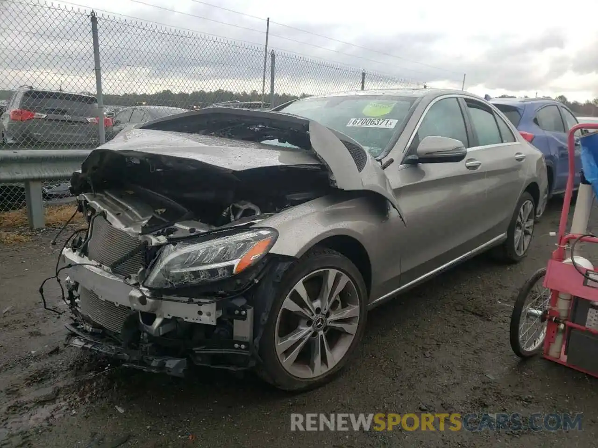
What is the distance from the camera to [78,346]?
8.16ft

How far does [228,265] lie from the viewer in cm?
213

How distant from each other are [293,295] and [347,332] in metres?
0.52

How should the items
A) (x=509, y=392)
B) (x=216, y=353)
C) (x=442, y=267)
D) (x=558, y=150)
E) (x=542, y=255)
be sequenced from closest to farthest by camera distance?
1. (x=216, y=353)
2. (x=509, y=392)
3. (x=442, y=267)
4. (x=542, y=255)
5. (x=558, y=150)

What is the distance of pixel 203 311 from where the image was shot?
2.17 metres

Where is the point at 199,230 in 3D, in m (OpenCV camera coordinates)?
(-0.48, 0.03, 2.32)

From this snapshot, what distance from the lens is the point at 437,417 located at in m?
2.45

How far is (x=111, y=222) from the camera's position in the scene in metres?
2.57

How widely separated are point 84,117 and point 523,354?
5661mm

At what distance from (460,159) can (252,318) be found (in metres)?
1.86

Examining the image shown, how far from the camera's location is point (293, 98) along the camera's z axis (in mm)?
8289

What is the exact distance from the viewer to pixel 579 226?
112 inches

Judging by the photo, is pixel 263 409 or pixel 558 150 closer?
pixel 263 409

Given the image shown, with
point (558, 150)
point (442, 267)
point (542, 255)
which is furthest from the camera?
point (558, 150)

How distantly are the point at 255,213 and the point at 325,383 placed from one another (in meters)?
1.04

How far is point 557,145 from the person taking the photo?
278 inches

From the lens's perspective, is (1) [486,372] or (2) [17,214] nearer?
(1) [486,372]

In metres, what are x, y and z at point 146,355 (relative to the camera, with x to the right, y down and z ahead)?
(-0.71, 0.62, 2.24)

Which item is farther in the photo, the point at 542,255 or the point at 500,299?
the point at 542,255

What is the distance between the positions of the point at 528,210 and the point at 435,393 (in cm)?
294

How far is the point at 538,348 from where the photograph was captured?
3.11 metres

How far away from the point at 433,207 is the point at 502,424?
4.80 feet

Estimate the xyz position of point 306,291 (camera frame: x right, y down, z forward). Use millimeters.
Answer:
(37, 352, 2475)
